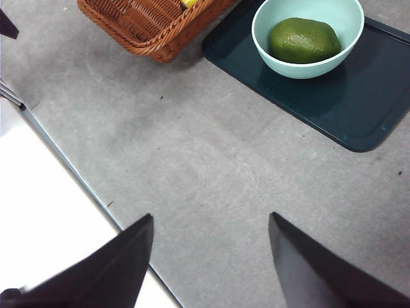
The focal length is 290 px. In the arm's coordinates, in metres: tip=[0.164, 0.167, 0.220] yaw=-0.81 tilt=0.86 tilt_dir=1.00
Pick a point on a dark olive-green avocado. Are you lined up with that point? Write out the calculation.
Dark olive-green avocado: at (303, 40)
Spot straight below the gripper: (261, 265)
Gap right in the picture ≈ 0.070 m
Gap up in the picture ≈ 0.229 m
Picture right, in the arm's axes = (cos(yaw), sin(yaw)) = (cos(-0.81), sin(-0.81)) = (0.689, -0.724)
Picture up, in the arm's axes = (-sin(yaw), cos(yaw)) = (0.724, 0.689)
Move = gap right × picture right + gap up × picture up = 0.070 × (0.689, -0.724) + 0.229 × (0.724, 0.689) = (0.214, 0.107) m
Target = tip + move = (0.164, 0.167) + (0.214, 0.107) = (0.378, 0.274) m
Distance to move = √(0.214² + 0.107²) = 0.239 m
Lined up (within 0.02 m)? 0.239 ≥ 0.02, so no
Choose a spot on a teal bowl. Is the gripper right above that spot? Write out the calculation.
Teal bowl: at (308, 69)
Spot straight below the gripper: (261, 265)
Gap right in the picture ≈ 0.069 m
Gap up in the picture ≈ 0.188 m
Picture right, in the arm's axes = (cos(yaw), sin(yaw)) = (cos(-0.81), sin(-0.81)) = (0.689, -0.724)
Picture up, in the arm's axes = (-sin(yaw), cos(yaw)) = (0.724, 0.689)
Move = gap right × picture right + gap up × picture up = 0.069 × (0.689, -0.724) + 0.188 × (0.724, 0.689) = (0.184, 0.080) m
Target = tip + move = (0.164, 0.167) + (0.184, 0.080) = (0.348, 0.247) m
Distance to move = √(0.184² + 0.080²) = 0.201 m
Lined up (within 0.02 m)? 0.201 ≥ 0.02, so no
